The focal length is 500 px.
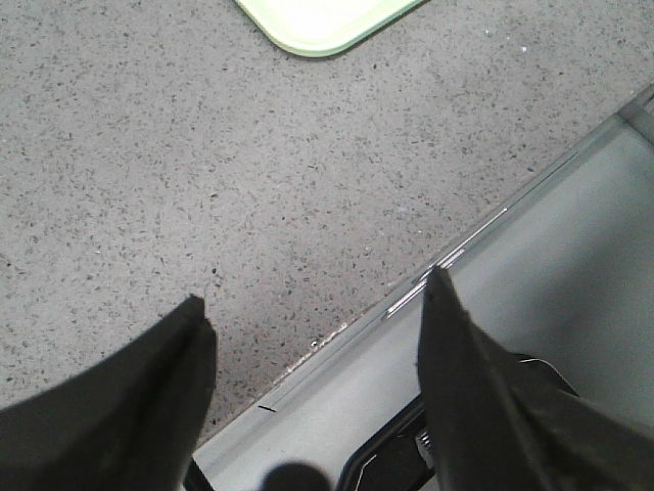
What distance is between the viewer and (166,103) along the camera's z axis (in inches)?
11.42

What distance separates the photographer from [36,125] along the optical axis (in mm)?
281

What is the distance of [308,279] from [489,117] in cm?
14.6

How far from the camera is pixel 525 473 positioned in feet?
0.233

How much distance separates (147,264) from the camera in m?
0.255

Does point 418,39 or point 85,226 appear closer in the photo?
point 85,226

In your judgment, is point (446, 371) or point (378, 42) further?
point (378, 42)

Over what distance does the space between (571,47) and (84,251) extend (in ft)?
1.021

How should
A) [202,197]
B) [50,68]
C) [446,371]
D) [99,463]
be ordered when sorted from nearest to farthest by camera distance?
[99,463]
[446,371]
[202,197]
[50,68]

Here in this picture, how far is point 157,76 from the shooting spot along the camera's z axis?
297 mm

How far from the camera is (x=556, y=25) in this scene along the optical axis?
1.069 feet

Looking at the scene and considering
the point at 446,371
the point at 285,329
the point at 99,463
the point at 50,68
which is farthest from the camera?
the point at 50,68

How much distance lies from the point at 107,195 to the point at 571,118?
26.8 cm

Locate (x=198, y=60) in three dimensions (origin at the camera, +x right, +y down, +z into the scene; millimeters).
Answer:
(-77, -97, 302)

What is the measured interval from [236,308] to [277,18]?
18.1 cm

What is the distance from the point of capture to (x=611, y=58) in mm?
318

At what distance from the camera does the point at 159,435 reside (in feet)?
0.292

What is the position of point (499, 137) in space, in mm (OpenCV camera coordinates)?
(100, -50, 293)

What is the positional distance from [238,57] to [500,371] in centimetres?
26.6

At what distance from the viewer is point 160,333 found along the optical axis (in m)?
0.095

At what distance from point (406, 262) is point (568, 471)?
0.646ft

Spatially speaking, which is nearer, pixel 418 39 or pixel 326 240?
pixel 326 240

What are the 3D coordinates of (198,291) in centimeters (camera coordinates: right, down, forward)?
(-6.5, 3.4, 25.1)
